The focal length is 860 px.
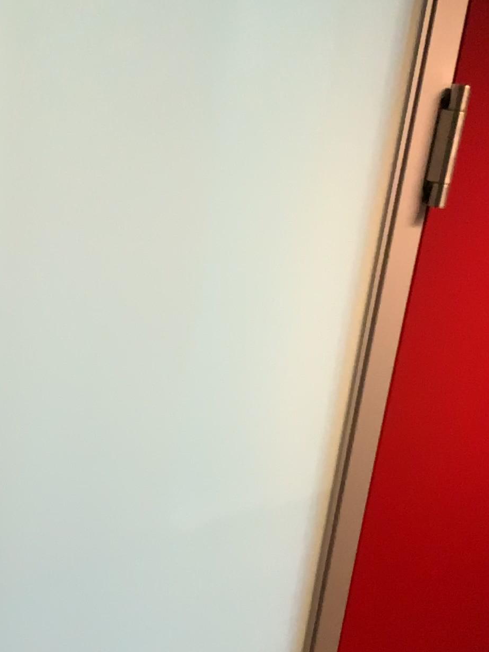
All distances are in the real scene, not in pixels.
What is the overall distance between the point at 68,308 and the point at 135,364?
3.4 inches

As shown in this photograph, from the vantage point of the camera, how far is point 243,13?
2.29ft

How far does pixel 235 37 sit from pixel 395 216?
0.28 meters

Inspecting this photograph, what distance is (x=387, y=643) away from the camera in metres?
1.15

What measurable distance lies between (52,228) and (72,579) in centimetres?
31

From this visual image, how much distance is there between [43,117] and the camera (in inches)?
24.0

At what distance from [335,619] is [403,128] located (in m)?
0.59

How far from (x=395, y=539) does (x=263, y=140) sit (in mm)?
573

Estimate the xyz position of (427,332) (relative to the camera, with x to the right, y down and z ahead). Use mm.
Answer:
(213, 7, 993)

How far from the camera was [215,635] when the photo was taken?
35.6 inches

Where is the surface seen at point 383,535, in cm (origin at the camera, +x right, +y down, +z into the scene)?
(17, 26, 106)

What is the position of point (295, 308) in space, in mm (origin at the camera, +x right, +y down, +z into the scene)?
(50, -17, 840)

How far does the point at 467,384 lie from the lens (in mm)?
1093

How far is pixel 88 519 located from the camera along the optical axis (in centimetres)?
74

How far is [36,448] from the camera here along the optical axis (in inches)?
26.8

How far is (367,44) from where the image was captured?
80 cm

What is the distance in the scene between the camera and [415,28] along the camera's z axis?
836 mm

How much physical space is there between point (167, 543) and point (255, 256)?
0.29 m
